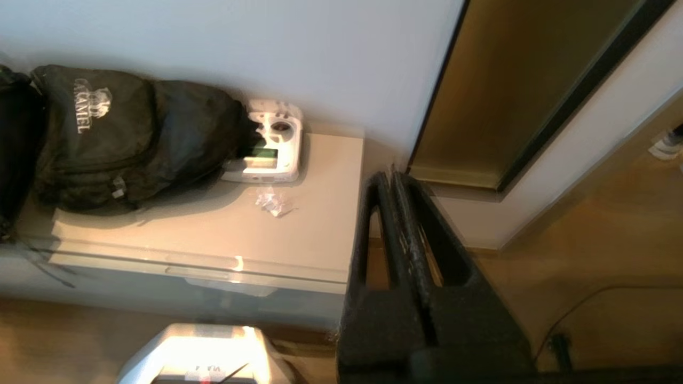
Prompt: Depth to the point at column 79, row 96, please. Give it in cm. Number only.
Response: 67.1

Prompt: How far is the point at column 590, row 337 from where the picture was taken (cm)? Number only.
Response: 158.8

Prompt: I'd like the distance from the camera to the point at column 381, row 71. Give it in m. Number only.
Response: 0.683

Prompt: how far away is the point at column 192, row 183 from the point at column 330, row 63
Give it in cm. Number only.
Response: 36.2

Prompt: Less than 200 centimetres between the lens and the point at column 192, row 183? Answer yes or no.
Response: yes

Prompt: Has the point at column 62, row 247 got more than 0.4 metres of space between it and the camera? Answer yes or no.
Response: yes

